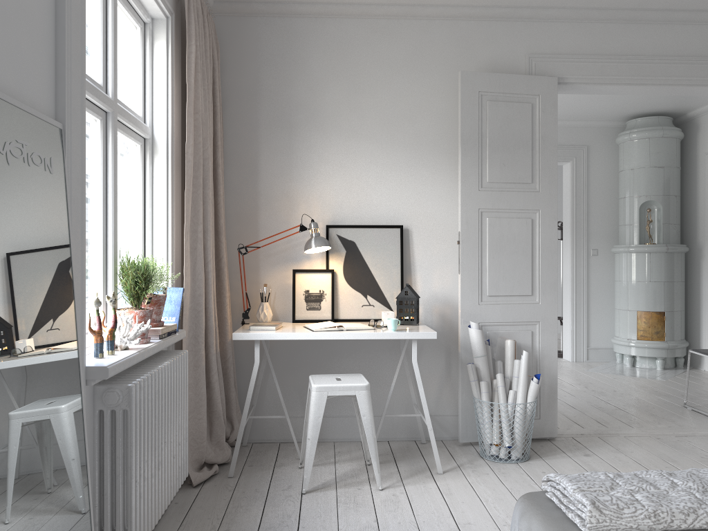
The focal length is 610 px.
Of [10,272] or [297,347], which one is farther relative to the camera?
[297,347]

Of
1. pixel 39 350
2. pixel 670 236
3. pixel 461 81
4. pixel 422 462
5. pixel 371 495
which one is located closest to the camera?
pixel 39 350

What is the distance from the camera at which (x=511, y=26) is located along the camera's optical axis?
4.00 metres

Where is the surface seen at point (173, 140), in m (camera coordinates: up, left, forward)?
(0.61, 0.90, 3.05)

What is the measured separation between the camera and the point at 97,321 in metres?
2.12

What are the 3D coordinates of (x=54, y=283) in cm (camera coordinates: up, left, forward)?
(-6, 80, 165)

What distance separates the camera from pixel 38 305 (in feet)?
5.07

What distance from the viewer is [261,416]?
359 cm

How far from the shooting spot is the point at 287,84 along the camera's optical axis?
394 centimetres

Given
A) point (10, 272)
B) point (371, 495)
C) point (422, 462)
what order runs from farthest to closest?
point (422, 462), point (371, 495), point (10, 272)

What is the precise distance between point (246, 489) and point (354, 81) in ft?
8.30

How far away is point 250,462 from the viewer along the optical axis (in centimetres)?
353

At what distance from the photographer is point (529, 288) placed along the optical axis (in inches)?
154

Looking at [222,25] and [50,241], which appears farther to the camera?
[222,25]

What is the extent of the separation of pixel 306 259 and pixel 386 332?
2.94 ft

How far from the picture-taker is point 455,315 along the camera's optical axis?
3.99m

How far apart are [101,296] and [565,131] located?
6055 millimetres

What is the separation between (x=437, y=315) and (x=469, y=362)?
363 millimetres

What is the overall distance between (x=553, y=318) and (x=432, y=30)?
2.03 m

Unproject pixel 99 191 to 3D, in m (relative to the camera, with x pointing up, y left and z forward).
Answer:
(0.28, 1.00, 2.40)

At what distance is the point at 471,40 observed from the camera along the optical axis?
13.1 feet

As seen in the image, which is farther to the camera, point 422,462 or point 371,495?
point 422,462

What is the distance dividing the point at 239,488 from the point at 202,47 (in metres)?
2.32
